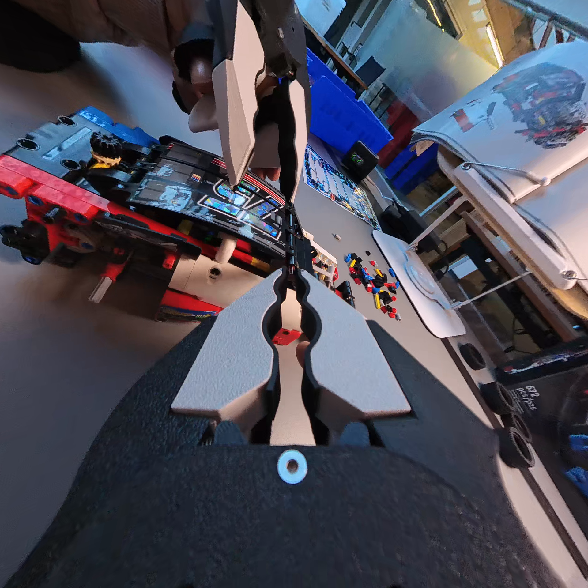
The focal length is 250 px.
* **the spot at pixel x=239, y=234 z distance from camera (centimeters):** 13.3
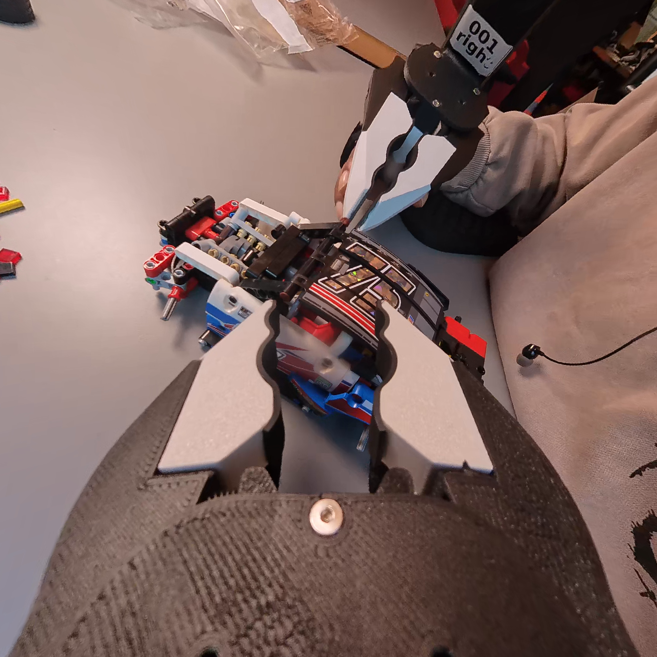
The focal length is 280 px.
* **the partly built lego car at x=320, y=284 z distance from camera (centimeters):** 15.0
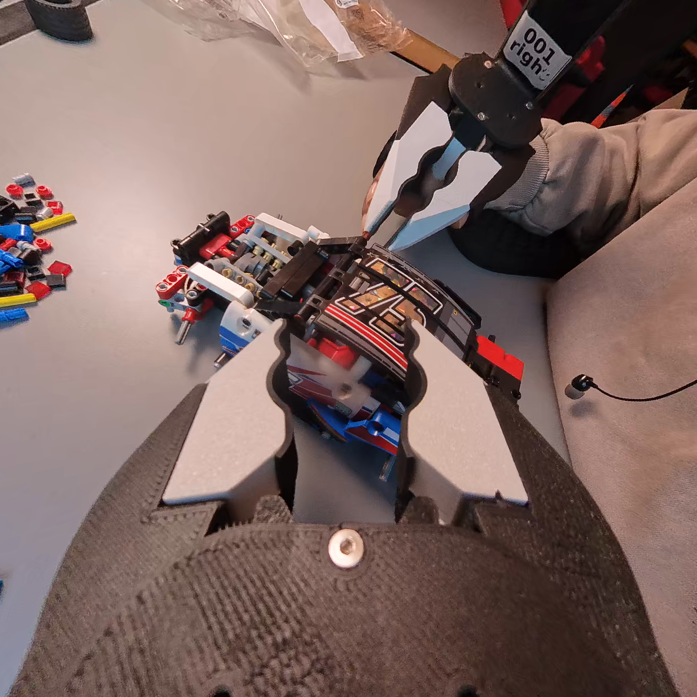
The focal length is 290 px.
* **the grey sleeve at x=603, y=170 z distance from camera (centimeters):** 29.4
